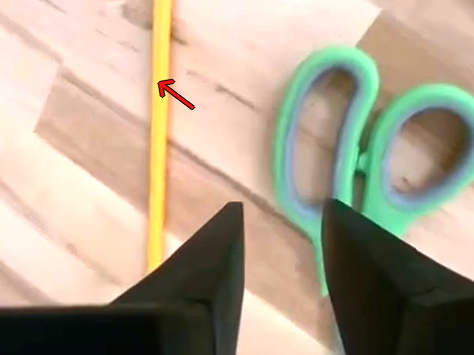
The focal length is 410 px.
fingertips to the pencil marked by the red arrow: 3 in
